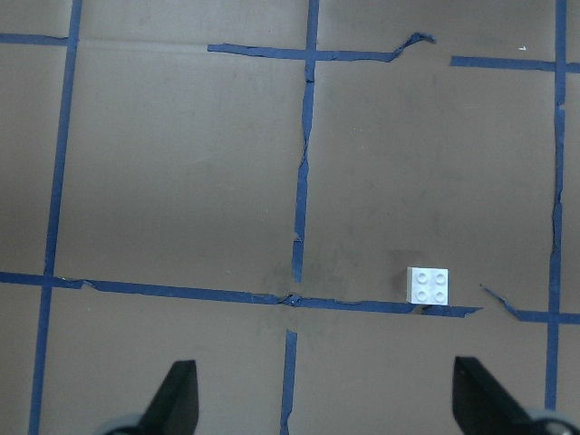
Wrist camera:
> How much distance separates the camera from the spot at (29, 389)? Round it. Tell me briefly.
The spot at (29, 389) sits about 40 cm away.
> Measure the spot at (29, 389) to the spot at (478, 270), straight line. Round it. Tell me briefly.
My estimate is 44 cm.
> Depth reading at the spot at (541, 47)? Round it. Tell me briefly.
Somewhere near 40 cm.
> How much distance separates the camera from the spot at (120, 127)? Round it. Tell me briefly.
It's roughly 42 cm from the lens.
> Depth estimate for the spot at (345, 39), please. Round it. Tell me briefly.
About 41 cm.
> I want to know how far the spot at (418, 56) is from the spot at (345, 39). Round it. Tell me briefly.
Somewhere around 7 cm.
